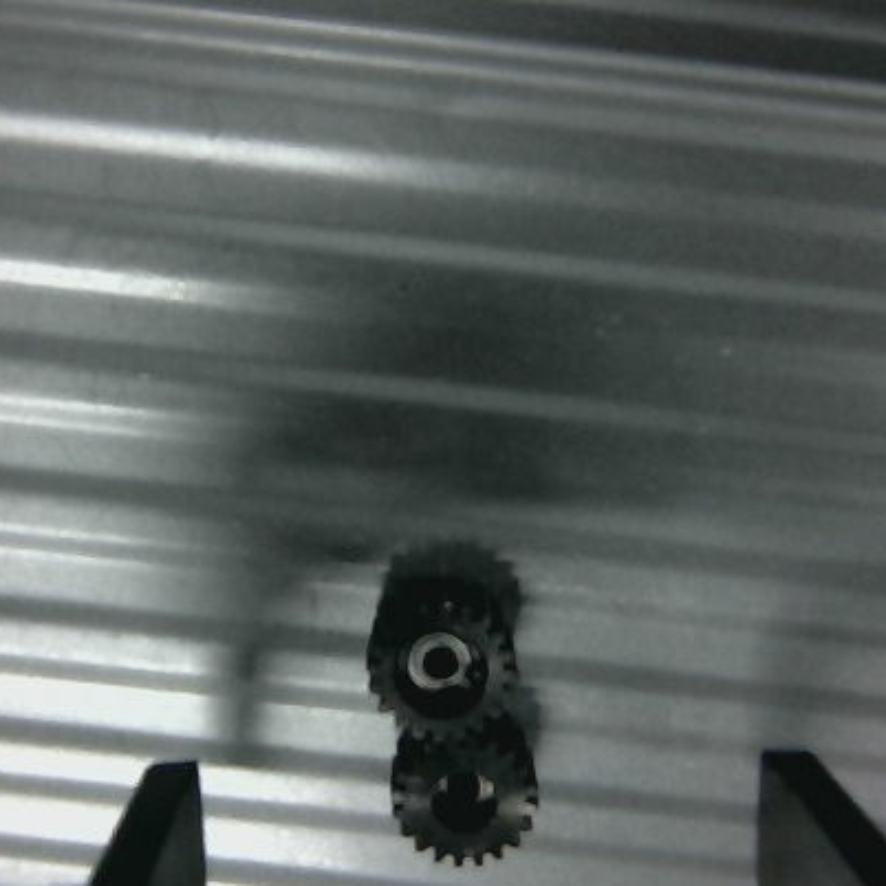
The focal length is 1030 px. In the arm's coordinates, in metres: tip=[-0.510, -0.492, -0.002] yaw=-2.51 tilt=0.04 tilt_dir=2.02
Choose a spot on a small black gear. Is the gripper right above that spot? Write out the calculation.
Small black gear: at (466, 796)
Going straight down, the gripper lands at: (474, 792)
Gap right in the picture ~ -0.002 m
Gap up in the picture ~ 0.004 m
Picture right, in the arm's axes = (cos(yaw), sin(yaw)) = (cos(-2.51), sin(-2.51)) = (-0.807, -0.590)
Picture up, in the arm's axes = (-sin(yaw), cos(yaw)) = (0.590, -0.807)
Move = gap right * picture right + gap up * picture up = -0.002 * (-0.807, -0.590) + 0.004 * (0.590, -0.807) = (0.004, -0.002) m
Target = tip + move = (-0.510, -0.492) + (0.004, -0.002) = (-0.506, -0.494) m
Length of the move = sqrt(0.004**2 + (-0.002)**2) = 0.004 m
Lined up (within 0.02 m)? 0.004 < 0.02, so yes
